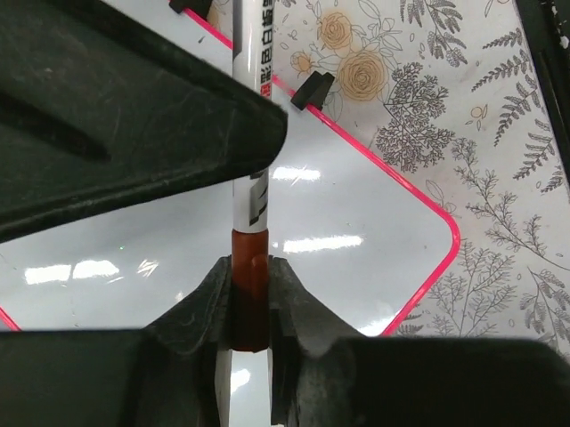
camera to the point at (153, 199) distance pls I'd say 74 millimeters.
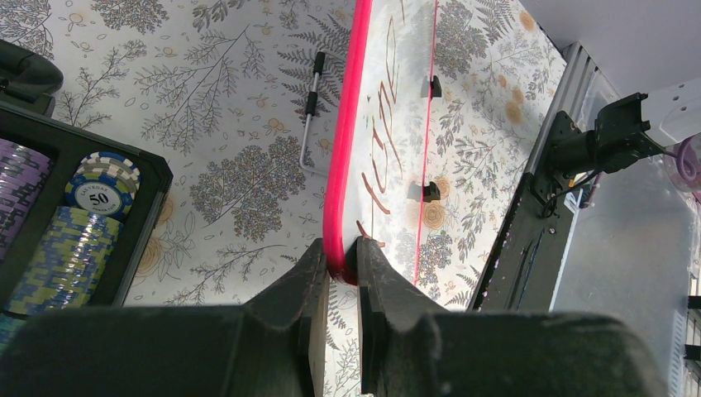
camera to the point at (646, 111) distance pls I'd say 462 millimeters.
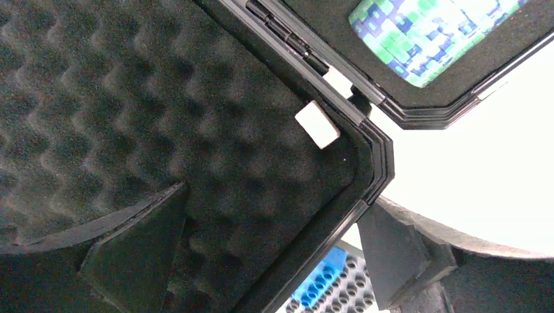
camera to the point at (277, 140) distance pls I'd say 139 millimeters.
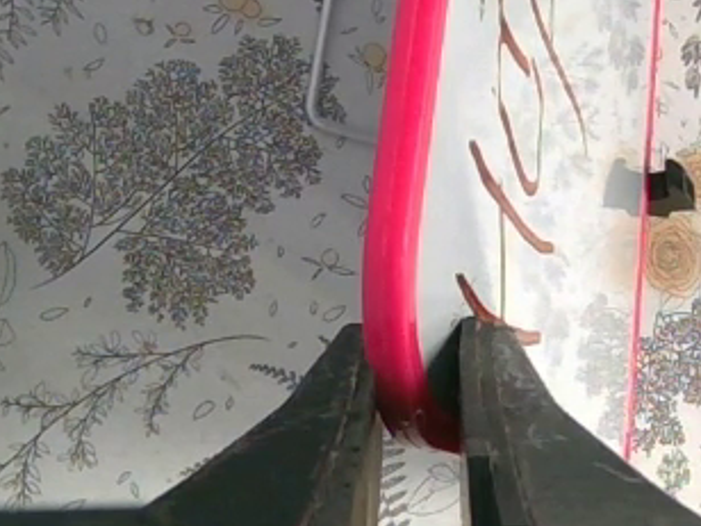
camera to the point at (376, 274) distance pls I'd say 120 millimeters.
